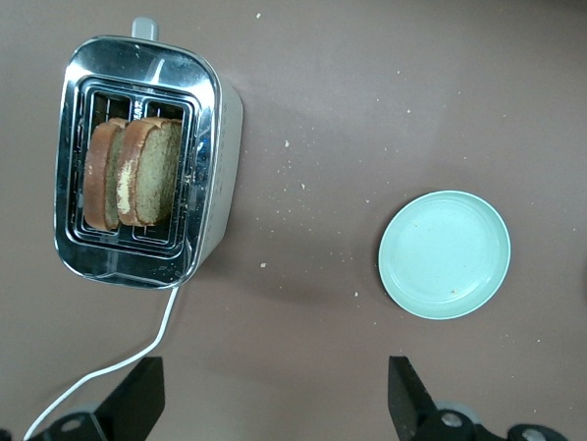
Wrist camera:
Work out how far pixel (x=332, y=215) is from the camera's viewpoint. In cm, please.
56.9 cm

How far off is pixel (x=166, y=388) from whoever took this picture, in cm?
61.9 cm

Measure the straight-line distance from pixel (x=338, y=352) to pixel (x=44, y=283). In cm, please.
46.9 cm

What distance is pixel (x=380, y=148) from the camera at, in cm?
55.2 cm

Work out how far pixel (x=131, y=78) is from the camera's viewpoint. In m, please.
0.361 m

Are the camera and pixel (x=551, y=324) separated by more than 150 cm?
nope

